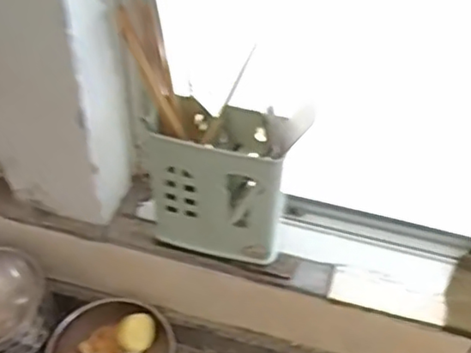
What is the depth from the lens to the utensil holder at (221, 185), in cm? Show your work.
Edges: (230, 106), (230, 260)
Actual size across the view ≈ 16.3 cm
Size in the image = 260 − 106 = 154 px
Focal length ≈ 630 px
Distance from the camera = focal length × actual size ÷ size in the image = 630 × 16.3 ÷ 154 = 66.7 cm
